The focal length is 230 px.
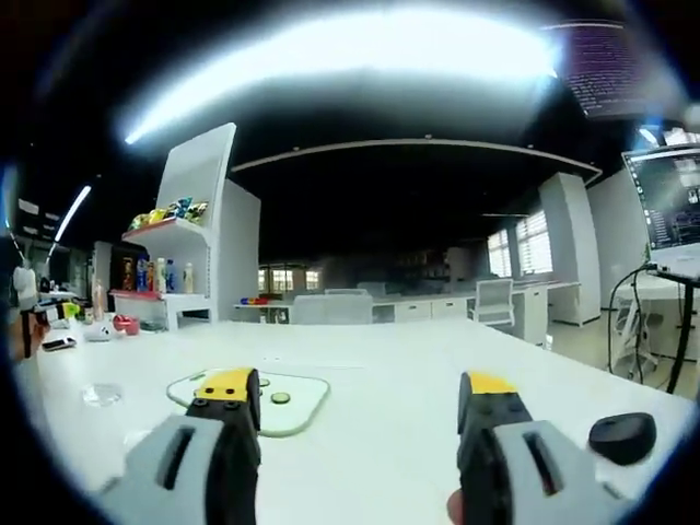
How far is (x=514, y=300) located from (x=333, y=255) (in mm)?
3141

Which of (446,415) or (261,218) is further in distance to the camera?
(261,218)

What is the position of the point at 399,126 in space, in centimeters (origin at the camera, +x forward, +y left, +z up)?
(250.9, -47.0, 172.1)

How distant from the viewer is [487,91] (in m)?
1.744

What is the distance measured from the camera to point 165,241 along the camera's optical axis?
1.001 metres

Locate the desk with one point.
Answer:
(416, 383)

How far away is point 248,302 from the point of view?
2660 mm

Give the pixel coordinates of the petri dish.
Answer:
(101, 395)

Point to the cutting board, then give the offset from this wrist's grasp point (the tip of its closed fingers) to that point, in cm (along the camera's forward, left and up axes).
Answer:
[287,405], offset (16.5, 12.7, -16.3)

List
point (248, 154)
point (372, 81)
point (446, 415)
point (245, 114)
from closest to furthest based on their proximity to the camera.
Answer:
point (446, 415) → point (372, 81) → point (245, 114) → point (248, 154)

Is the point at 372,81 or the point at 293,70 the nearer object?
the point at 293,70

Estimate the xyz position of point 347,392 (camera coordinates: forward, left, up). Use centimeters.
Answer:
(36.1, 2.7, -22.7)

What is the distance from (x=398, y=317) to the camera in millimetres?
2365

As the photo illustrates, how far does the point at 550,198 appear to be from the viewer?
2.994 metres

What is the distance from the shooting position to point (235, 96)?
68.94 inches

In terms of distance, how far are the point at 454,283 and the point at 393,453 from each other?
4293mm

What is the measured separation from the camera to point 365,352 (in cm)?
61.6

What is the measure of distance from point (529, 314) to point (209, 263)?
3.169 metres

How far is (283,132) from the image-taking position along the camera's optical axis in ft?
8.222

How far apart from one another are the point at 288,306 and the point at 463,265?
129.36 inches
